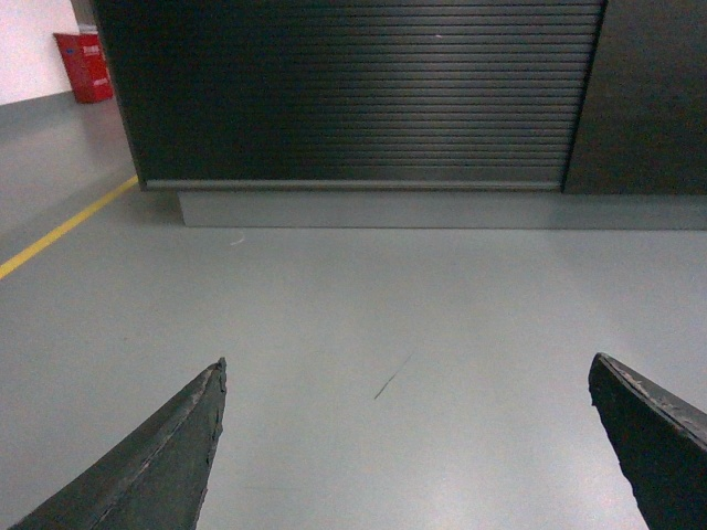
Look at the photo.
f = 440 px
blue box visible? No
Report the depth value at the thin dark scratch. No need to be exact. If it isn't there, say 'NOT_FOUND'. 0.9m
